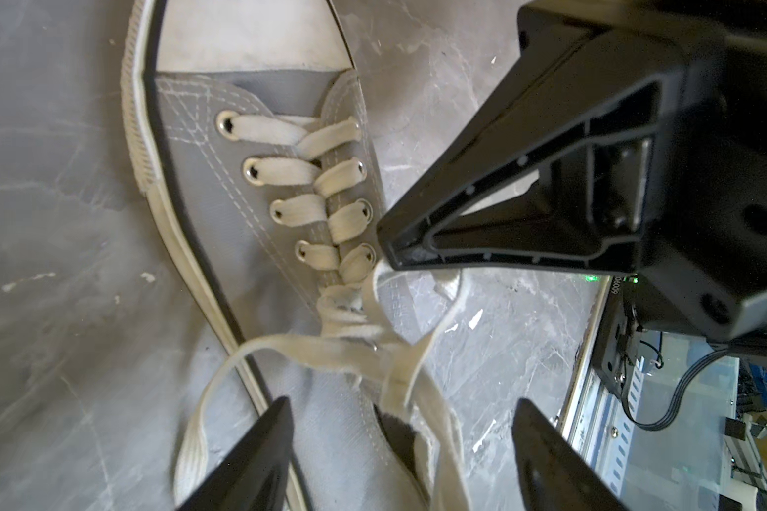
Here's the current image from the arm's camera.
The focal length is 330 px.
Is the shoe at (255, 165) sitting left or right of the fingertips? Left
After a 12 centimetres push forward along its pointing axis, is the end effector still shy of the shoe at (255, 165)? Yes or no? No
